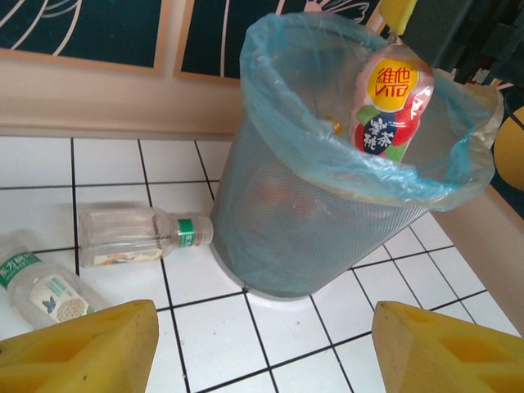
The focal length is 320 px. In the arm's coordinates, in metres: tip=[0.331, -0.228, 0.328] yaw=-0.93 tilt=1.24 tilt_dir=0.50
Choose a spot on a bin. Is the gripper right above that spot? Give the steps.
Bin: at (270, 213)
Spot straight below the gripper: below the picture
Gap right in the picture ≈ 0.065 m
Gap up in the picture ≈ 0.172 m
Picture right, in the arm's axes = (cos(yaw), sin(yaw)) = (cos(-0.93), sin(-0.93)) = (0.598, -0.802)
Picture up, in the arm's axes = (-sin(yaw), cos(yaw)) = (0.802, 0.598)
Move = gap right × picture right + gap up × picture up = 0.065 × (0.598, -0.802) + 0.172 × (0.802, 0.598) = (0.177, 0.051) m
Goal = tip + move = (0.331, -0.228) + (0.177, 0.051) = (0.508, -0.177) m
Distance to move = √(0.177² + 0.051²) = 0.184 m
Lined up (within 0.02 m)? 0.184 ≥ 0.02, so no
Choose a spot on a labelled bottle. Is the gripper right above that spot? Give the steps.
Labelled bottle: at (391, 106)
Spot straight below the gripper: below the picture
Gap right in the picture ≈ 0.124 m
Gap up in the picture ≈ 0.207 m
Picture right, in the arm's axes = (cos(yaw), sin(yaw)) = (cos(-0.93), sin(-0.93)) = (0.598, -0.802)
Picture up, in the arm's axes = (-sin(yaw), cos(yaw)) = (0.802, 0.598)
Move = gap right × picture right + gap up × picture up = 0.124 × (0.598, -0.802) + 0.207 × (0.802, 0.598) = (0.240, 0.024) m
Goal = tip + move = (0.331, -0.228) + (0.240, 0.024) = (0.571, -0.204) m
Distance to move = √(0.240² + 0.024²) = 0.241 m
Lined up (within 0.02 m)? 0.241 ≥ 0.02, so no
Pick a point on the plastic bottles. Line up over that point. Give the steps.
Plastic bottles: at (139, 236)
Spot straight below the gripper: below the picture
Gap right in the picture ≈ -0.055 m
Gap up in the picture ≈ 0.189 m
Picture right, in the arm's axes = (cos(yaw), sin(yaw)) = (cos(-0.93), sin(-0.93)) = (0.598, -0.802)
Picture up, in the arm's axes = (-sin(yaw), cos(yaw)) = (0.802, 0.598)
Move = gap right × picture right + gap up × picture up = -0.055 × (0.598, -0.802) + 0.189 × (0.802, 0.598) = (0.119, 0.157) m
Goal = tip + move = (0.331, -0.228) + (0.119, 0.157) = (0.450, -0.071) m
Distance to move = √(0.119² + 0.157²) = 0.197 m
Lined up before the move (within 0.02 m)? 0.197 ≥ 0.02, so no
